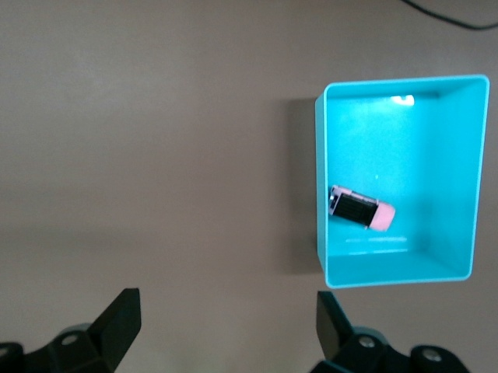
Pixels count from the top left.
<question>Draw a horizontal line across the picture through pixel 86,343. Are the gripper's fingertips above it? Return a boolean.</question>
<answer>true</answer>
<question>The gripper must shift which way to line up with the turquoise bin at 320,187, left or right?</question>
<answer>right</answer>
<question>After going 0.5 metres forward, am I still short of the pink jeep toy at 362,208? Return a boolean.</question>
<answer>false</answer>
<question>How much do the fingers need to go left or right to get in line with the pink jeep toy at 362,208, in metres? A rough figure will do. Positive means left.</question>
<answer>-0.20</answer>
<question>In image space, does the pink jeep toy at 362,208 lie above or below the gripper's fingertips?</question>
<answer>above</answer>
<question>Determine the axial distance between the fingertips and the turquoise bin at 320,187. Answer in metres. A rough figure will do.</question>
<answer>0.34</answer>
